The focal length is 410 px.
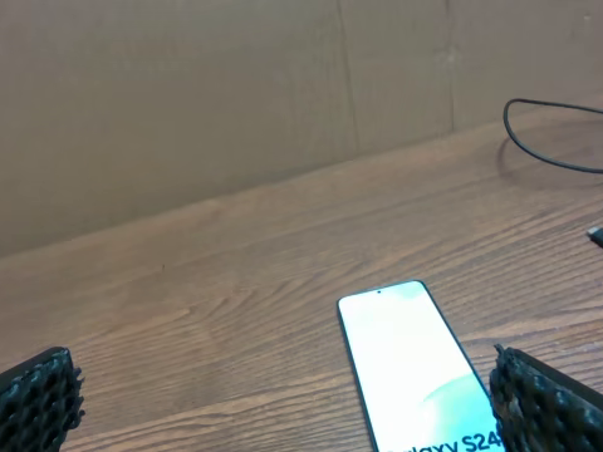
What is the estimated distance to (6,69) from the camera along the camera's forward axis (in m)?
0.52

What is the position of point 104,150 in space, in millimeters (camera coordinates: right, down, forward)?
(-294, -114, 591)

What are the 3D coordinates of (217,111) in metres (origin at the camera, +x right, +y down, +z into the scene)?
(-0.121, -0.166, 0.582)

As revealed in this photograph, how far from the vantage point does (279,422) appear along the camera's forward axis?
10.78 inches

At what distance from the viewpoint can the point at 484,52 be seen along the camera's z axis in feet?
1.94

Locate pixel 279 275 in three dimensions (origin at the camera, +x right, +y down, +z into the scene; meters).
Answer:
(-0.023, 0.050, 0.416)

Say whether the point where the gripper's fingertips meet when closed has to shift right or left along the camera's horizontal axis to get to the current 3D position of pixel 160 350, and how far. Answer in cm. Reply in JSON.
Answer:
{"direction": "left", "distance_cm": 11.9}

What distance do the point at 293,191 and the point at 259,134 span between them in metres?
0.10

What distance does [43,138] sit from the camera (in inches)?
22.55

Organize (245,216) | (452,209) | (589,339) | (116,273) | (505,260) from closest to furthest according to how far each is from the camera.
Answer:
(589,339) < (505,260) < (452,209) < (116,273) < (245,216)

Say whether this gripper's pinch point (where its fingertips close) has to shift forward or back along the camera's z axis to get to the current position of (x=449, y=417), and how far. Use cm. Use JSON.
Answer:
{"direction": "forward", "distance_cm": 15.1}

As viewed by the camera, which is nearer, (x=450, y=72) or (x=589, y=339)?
(x=589, y=339)

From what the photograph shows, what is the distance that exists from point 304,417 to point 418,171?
1.226 ft

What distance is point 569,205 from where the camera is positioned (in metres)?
0.41

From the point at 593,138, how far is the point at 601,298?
0.30 meters

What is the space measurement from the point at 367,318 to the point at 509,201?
0.736ft

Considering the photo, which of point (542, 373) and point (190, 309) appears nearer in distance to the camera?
point (542, 373)

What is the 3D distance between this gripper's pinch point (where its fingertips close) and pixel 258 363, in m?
0.24

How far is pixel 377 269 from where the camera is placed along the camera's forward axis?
1.283 ft

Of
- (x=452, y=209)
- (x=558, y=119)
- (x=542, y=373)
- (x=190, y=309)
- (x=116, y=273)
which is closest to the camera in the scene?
(x=542, y=373)

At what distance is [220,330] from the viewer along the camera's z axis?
36.3 cm

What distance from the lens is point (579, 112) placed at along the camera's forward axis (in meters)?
0.59

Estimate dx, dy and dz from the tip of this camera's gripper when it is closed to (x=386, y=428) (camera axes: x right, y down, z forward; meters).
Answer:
(0.058, 0.088, 0.153)

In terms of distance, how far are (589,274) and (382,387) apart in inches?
7.65

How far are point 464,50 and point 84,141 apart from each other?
560 millimetres

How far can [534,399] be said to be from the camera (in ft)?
0.26

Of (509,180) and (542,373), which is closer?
(542,373)
